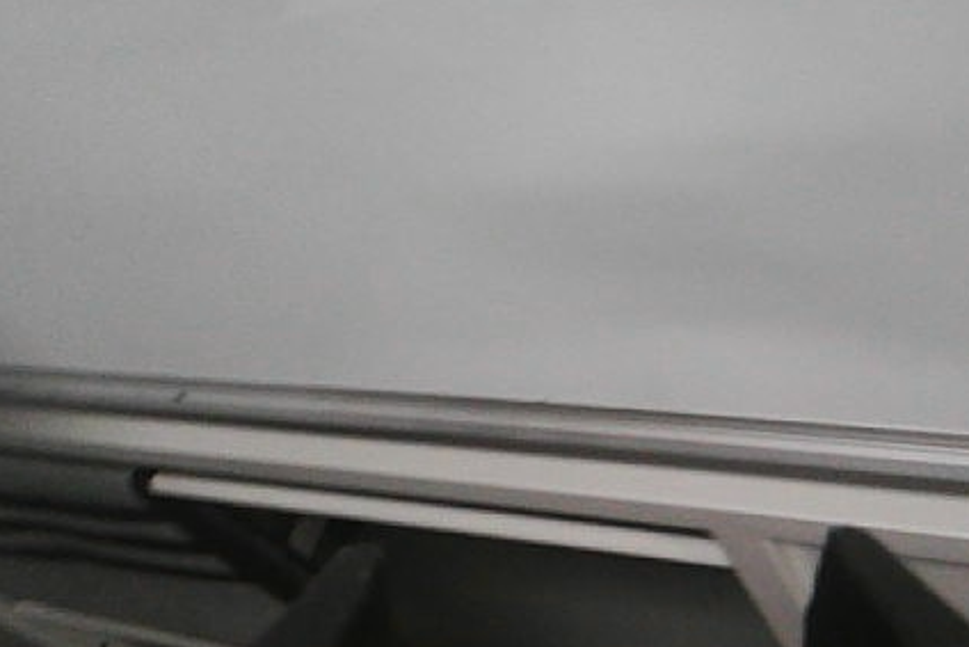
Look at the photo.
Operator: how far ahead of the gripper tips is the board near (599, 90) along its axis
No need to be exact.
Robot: It's 5 inches.
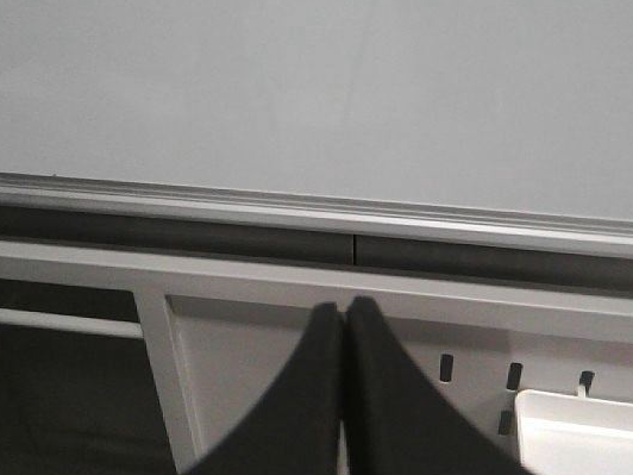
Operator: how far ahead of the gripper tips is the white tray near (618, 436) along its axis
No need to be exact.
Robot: It's 7 inches.
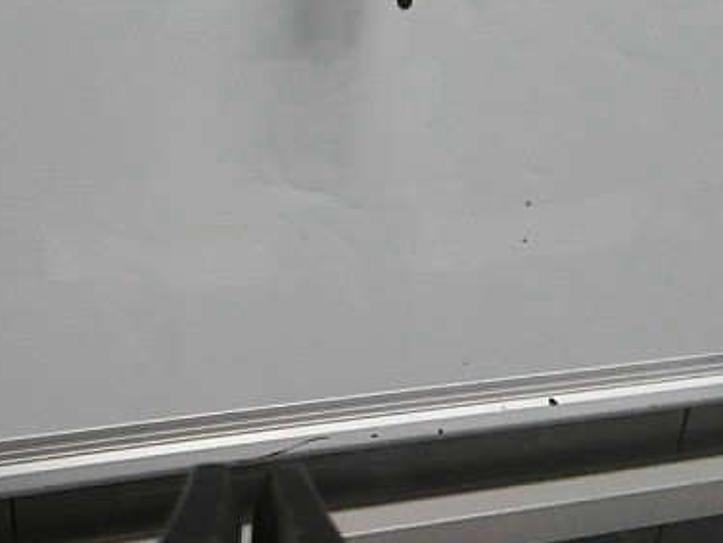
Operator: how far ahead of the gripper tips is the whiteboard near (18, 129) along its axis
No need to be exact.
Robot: It's 6 inches.
